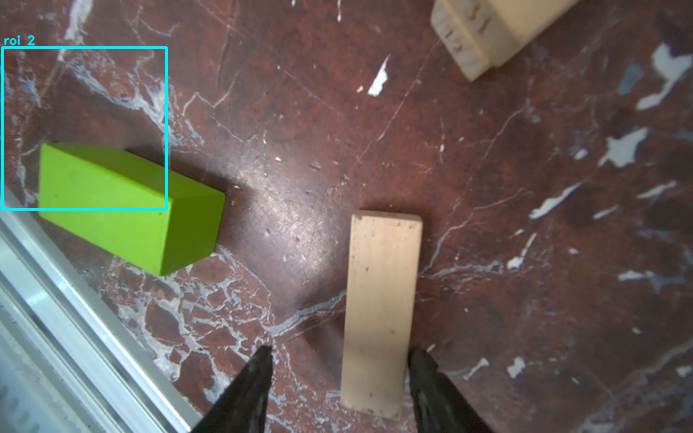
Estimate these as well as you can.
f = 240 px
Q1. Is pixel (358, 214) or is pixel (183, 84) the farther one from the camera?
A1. Pixel (183, 84)

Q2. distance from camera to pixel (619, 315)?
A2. 0.087 meters

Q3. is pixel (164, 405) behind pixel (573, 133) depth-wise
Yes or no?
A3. Yes

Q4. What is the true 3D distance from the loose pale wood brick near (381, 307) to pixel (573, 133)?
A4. 0.086 meters

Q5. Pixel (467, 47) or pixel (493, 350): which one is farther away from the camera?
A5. Pixel (493, 350)

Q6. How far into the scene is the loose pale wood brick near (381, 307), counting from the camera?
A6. 0.090 meters

